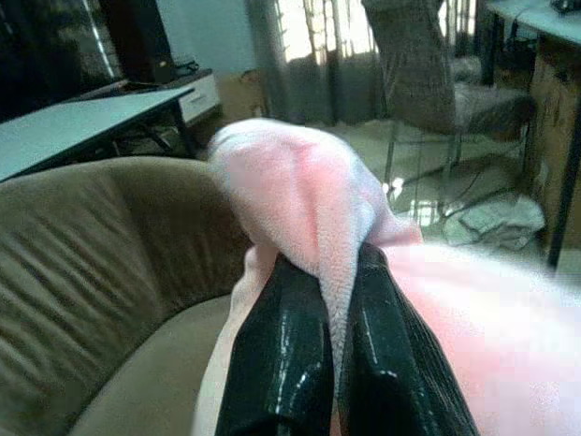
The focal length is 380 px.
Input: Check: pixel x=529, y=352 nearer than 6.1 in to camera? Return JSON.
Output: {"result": true}
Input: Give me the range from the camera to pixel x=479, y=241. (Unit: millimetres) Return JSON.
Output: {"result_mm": 1380}
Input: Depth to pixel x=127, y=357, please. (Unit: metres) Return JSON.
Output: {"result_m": 0.717}
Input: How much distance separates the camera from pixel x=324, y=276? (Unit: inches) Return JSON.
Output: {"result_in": 2.8}
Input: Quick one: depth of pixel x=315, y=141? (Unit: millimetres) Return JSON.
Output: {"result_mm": 86}
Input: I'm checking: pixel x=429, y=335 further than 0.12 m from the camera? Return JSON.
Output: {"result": false}
